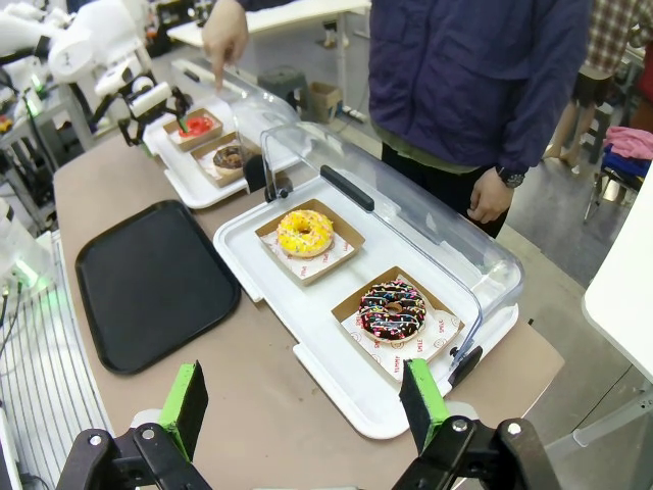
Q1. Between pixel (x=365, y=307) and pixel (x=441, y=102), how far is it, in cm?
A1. 40.0 cm

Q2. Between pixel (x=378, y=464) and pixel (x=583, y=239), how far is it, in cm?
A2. 182.2 cm

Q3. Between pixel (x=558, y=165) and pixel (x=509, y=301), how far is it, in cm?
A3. 223.7 cm

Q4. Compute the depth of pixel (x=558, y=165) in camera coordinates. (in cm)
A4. 208.2 cm

